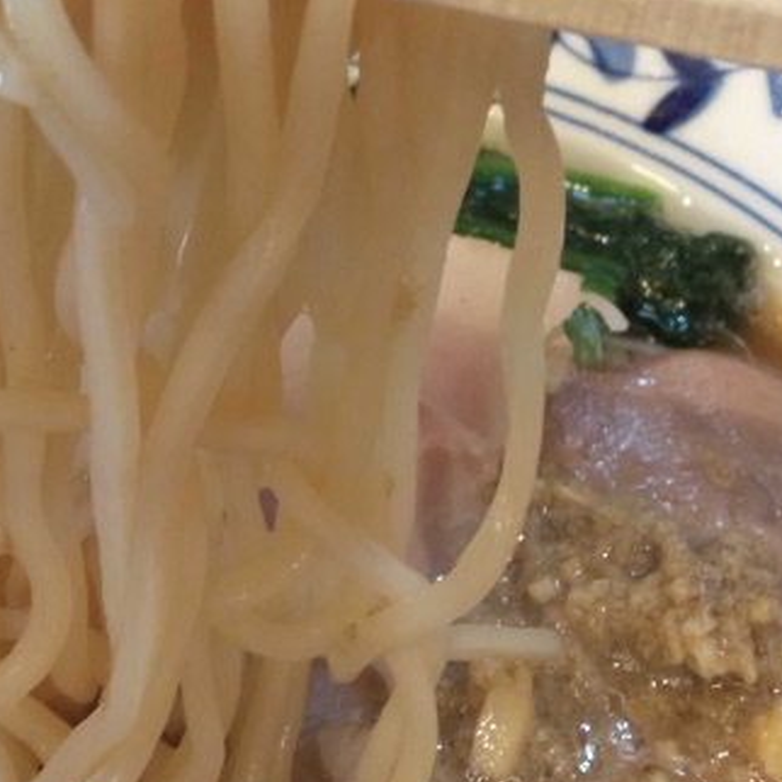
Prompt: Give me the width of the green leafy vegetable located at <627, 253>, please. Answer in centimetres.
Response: 2.6 cm

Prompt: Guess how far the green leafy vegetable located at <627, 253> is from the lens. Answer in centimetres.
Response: 27.4 cm

